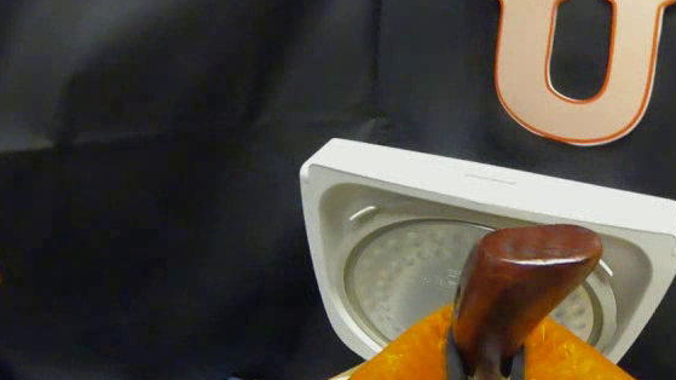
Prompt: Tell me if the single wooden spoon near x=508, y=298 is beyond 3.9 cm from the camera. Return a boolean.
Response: True

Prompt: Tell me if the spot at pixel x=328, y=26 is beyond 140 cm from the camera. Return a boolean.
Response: False

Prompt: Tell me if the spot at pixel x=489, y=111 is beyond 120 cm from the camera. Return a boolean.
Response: False

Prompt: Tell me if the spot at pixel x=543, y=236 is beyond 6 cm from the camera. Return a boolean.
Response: True

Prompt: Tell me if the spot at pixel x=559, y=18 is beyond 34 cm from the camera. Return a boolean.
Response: True

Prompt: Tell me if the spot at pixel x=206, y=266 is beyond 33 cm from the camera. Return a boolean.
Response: True

